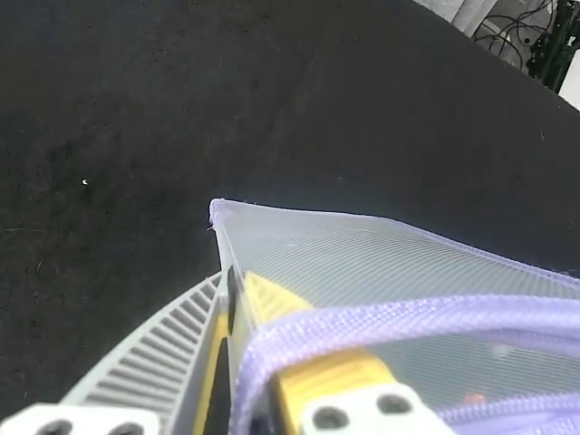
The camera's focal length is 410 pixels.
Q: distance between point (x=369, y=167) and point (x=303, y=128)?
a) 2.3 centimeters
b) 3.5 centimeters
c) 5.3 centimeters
c
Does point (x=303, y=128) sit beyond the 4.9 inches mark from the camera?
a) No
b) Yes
b
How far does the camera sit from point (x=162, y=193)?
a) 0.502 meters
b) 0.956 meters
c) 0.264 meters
c
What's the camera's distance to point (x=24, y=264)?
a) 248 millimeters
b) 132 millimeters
a
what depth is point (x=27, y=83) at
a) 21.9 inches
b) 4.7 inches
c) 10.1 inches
c
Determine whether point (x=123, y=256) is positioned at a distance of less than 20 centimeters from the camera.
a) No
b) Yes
a
